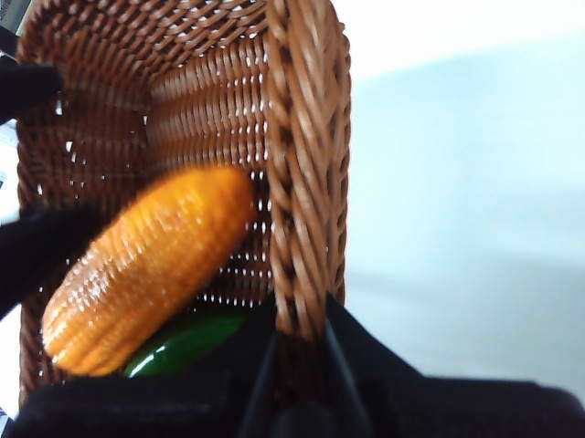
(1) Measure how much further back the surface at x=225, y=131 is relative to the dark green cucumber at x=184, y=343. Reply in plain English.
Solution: Approximately 1.3 inches.
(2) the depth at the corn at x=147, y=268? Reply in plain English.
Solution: Around 6.5 inches.
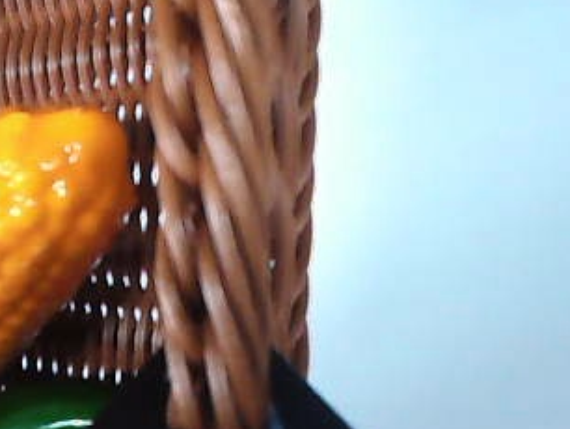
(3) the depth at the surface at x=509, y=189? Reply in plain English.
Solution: Around 14.0 inches.
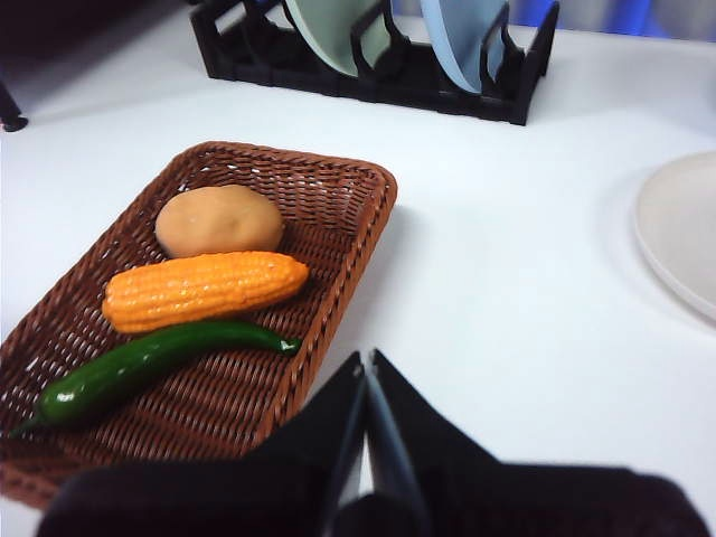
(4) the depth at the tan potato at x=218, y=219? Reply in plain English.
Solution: Around 14.1 inches.
